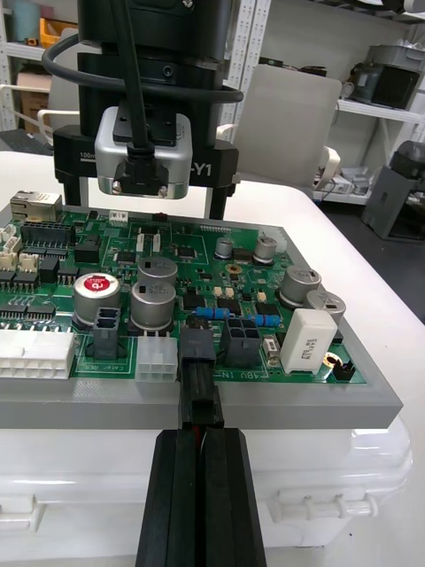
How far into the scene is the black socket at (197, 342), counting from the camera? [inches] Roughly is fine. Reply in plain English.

Seen from the camera, the black socket at (197, 342) lies at a depth of 5 in.

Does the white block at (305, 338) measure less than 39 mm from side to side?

yes

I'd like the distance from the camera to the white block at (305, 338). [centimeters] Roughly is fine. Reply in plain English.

In camera coordinates, the white block at (305, 338) has a depth of 12 cm.

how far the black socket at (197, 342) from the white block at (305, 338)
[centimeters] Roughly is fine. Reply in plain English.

The estimated distance from the white block at (305, 338) to the black socket at (197, 342) is 4 cm.

